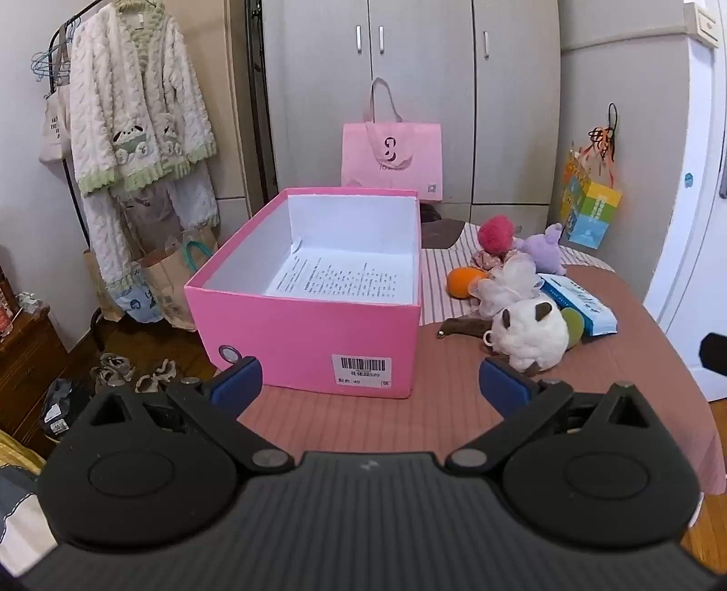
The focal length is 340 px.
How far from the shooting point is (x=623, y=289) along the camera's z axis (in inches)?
17.50

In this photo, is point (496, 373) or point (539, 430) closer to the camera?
point (539, 430)

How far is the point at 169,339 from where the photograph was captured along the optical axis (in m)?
1.336

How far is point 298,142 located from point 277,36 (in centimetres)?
39.3

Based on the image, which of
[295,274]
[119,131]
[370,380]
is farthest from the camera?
[119,131]

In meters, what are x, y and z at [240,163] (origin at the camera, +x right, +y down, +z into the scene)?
(-0.497, -0.458, 1.218)

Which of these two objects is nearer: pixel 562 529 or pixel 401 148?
pixel 562 529

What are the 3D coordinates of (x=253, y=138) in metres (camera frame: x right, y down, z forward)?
(-0.462, -0.575, 1.243)

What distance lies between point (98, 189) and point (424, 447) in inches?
40.24

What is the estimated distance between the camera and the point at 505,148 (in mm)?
1091

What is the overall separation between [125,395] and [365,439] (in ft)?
0.747

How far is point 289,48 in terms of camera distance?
0.907 meters

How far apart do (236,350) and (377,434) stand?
0.149m

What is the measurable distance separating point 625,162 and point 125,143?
56.01 inches

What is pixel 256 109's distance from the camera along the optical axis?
1060 millimetres

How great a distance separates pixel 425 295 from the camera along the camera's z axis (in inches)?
17.61

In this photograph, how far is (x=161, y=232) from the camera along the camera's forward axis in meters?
1.341

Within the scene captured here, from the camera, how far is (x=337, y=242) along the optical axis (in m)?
0.537

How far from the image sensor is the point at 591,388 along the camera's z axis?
0.944 ft

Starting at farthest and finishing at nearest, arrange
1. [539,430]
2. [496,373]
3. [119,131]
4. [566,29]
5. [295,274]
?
[566,29] → [119,131] → [295,274] → [496,373] → [539,430]

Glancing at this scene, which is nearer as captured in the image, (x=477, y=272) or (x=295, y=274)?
(x=477, y=272)

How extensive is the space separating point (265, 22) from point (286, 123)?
0.386 meters

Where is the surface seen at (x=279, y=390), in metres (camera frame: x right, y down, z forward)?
(-0.086, 0.108, 0.313)
